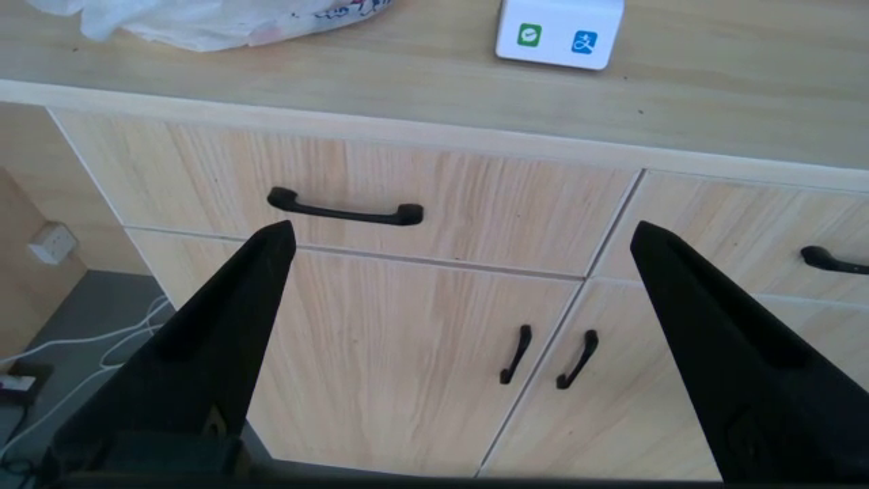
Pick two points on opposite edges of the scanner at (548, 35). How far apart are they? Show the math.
Actual size ≈ 9.4 cm
Edges: (497, 35), (617, 35)
Size in pixels = 617 − 497 = 120 px
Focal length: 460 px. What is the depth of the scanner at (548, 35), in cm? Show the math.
Distance = focal length × actual size / size in pixels = 460 × 9.4 / 120 = 36.0 cm
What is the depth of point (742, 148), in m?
0.326
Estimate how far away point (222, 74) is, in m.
0.345
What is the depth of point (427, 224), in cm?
38.7
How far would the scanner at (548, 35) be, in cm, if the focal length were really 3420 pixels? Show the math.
Distance = focal length × actual size / size in pixels = 3420 × 9.4 / 120 = 267.9 cm
